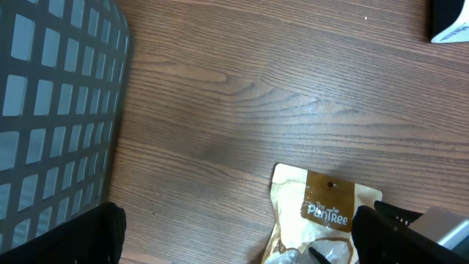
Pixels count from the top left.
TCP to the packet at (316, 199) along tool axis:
7.2in
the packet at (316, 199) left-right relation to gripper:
right
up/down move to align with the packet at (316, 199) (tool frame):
down by 6.1in
